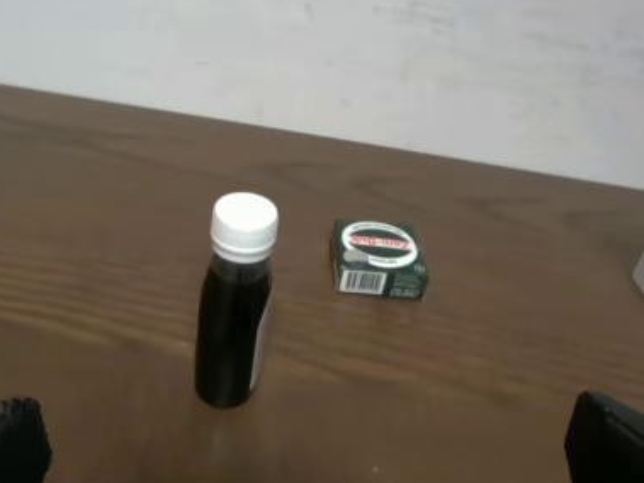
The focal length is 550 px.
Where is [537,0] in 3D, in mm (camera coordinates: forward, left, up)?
(527, -204, 229)

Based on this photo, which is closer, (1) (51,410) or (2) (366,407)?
(1) (51,410)

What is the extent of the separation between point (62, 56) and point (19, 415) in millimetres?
579

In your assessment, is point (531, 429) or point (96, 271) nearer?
point (531, 429)

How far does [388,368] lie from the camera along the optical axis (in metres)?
0.340

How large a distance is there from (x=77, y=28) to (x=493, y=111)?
1.453 ft

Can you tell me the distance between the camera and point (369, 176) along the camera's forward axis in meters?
0.552

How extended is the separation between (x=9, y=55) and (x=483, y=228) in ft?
1.704

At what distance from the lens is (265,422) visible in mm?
291

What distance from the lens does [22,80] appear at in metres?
0.583

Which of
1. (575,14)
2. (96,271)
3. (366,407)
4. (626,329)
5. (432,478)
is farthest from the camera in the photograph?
(575,14)

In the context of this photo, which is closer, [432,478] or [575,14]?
[432,478]

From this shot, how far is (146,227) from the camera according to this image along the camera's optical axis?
1.365 feet

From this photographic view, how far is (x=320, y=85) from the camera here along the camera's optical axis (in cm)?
57.8

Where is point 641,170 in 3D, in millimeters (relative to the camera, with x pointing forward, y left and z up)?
(623, -352, 78)

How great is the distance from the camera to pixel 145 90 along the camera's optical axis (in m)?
0.586

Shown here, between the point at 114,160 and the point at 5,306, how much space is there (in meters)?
0.200

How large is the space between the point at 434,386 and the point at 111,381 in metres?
0.185

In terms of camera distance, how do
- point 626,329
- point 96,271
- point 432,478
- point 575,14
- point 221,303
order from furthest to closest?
point 575,14 > point 626,329 > point 96,271 > point 432,478 > point 221,303

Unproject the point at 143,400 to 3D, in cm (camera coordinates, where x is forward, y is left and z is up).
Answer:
(28.7, 9.4, -8.4)

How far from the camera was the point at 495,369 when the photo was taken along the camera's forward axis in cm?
35.6

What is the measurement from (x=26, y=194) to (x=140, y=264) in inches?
5.00

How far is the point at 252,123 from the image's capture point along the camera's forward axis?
60.4cm
